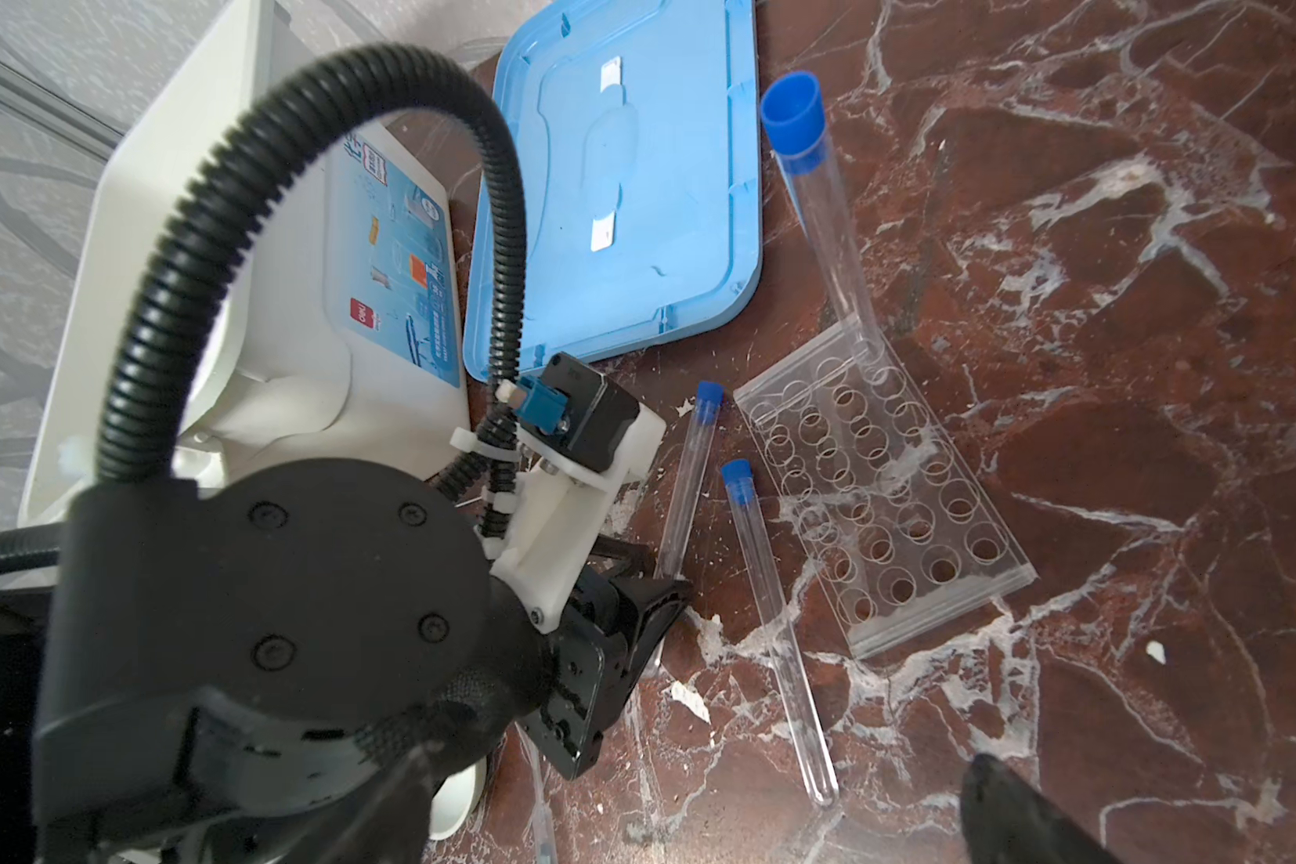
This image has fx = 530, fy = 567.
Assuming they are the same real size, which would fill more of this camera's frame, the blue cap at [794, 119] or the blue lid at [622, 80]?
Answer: The blue cap.
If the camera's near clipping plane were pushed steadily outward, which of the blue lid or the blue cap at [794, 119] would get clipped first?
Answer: The blue cap.
